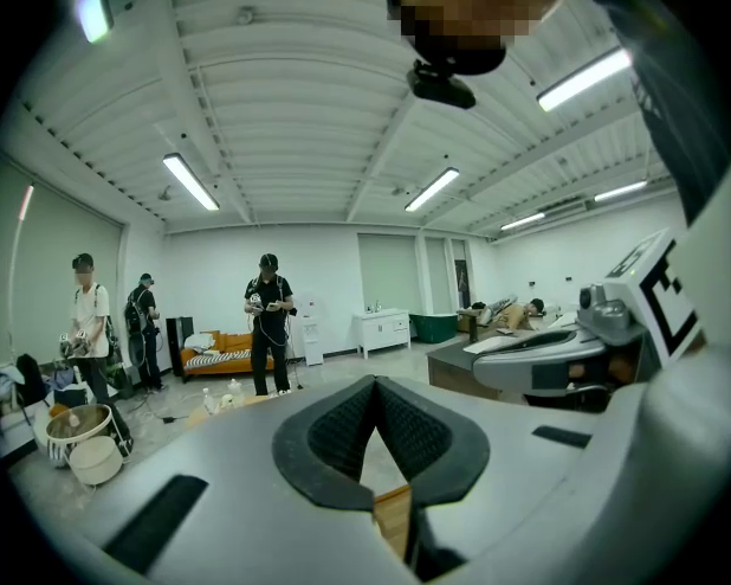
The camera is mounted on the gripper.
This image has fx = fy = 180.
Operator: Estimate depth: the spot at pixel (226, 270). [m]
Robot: 2.77 m
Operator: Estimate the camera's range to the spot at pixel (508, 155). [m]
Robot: 1.65 m
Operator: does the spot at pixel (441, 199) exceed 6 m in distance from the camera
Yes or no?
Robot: No
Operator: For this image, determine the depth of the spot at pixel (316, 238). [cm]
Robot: 333 cm
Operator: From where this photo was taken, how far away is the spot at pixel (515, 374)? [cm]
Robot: 10 cm
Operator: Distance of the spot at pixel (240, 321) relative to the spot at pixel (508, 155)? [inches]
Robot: 192 in
